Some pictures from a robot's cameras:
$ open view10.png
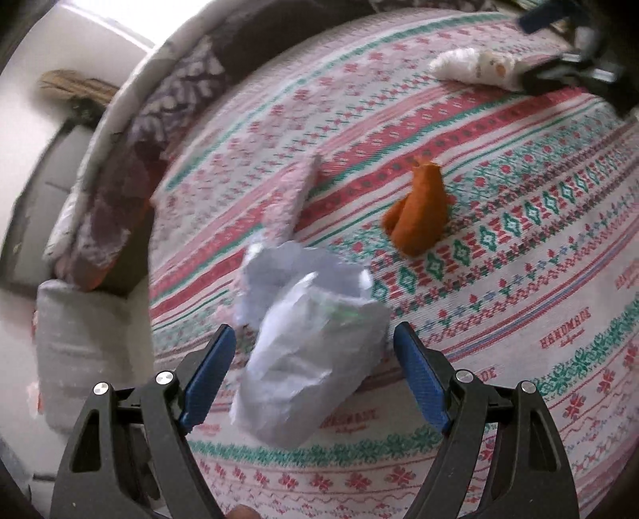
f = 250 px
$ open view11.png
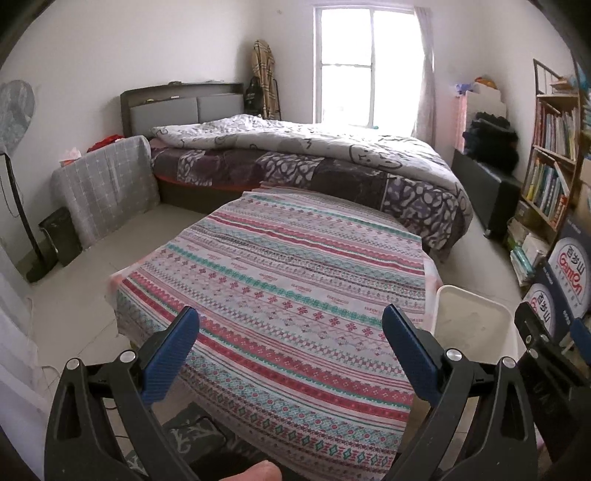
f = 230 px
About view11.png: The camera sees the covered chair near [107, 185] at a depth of 1.002 meters.
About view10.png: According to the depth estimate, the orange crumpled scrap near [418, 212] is 0.115 meters from the camera.
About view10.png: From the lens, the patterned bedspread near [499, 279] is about 0.102 meters away.
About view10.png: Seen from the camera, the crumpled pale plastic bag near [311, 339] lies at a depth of 0.096 meters.
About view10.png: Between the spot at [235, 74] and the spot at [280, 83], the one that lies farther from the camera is the spot at [235, 74].
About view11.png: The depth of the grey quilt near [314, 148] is 0.862 meters.
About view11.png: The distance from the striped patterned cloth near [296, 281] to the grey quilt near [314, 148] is 0.637 meters.
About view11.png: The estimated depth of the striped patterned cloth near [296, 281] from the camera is 0.431 meters.
